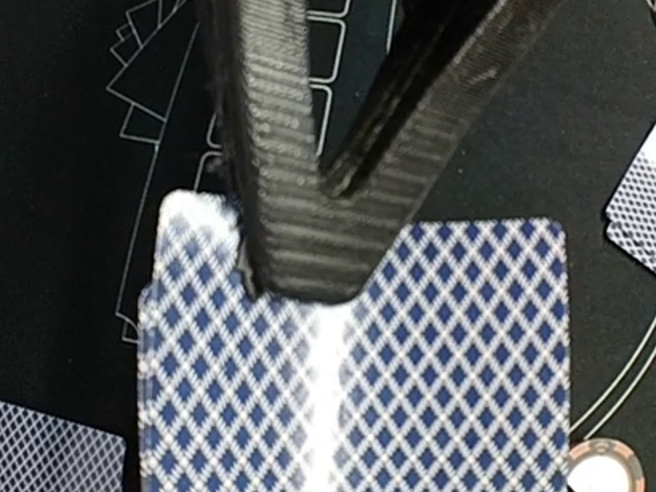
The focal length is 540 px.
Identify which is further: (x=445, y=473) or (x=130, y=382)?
(x=130, y=382)

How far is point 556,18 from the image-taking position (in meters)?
0.223

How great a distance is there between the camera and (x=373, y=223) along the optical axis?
0.073 metres

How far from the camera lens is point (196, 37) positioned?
0.221m

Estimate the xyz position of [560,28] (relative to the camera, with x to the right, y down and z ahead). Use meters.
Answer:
(0.109, -0.102, 0.222)

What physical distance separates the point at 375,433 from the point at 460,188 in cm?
15.0

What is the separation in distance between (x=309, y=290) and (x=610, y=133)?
0.629 feet

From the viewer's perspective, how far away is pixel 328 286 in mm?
73

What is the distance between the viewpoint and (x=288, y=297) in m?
0.071

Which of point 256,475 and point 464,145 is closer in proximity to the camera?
point 256,475

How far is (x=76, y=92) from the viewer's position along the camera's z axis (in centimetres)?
21.5

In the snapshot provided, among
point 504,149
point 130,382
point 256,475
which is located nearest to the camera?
point 256,475

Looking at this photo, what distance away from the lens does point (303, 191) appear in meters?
0.069

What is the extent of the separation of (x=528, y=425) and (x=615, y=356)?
0.143 metres

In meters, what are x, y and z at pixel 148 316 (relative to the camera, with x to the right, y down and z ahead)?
(-0.023, 0.009, 0.065)

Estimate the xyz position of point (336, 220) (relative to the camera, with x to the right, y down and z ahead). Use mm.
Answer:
(1, -3, 71)

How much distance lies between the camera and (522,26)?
71 millimetres

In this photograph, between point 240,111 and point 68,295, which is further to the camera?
point 68,295

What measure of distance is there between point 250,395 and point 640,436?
178 millimetres

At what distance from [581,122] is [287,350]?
0.193 metres

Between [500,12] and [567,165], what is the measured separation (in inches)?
6.03

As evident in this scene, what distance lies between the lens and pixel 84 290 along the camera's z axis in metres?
0.192

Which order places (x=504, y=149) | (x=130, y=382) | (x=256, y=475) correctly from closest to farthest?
1. (x=256, y=475)
2. (x=130, y=382)
3. (x=504, y=149)
